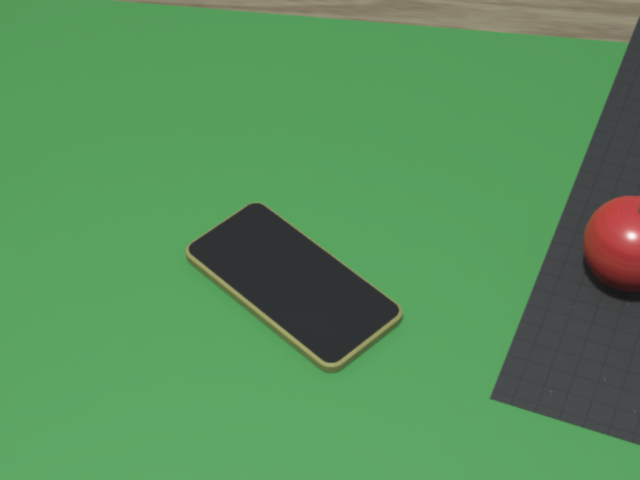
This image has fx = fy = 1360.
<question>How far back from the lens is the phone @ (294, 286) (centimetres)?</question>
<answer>About 91.2 cm</answer>
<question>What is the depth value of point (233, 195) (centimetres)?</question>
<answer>About 98.4 cm</answer>
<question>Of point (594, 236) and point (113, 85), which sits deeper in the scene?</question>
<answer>Point (113, 85)</answer>
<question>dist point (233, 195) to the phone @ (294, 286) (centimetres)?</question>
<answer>About 10.6 cm</answer>
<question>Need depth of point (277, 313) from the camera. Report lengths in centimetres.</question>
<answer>About 89.6 cm</answer>
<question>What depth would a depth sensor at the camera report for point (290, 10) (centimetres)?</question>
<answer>About 153.3 cm</answer>
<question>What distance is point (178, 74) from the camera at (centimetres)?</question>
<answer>About 107.7 cm</answer>
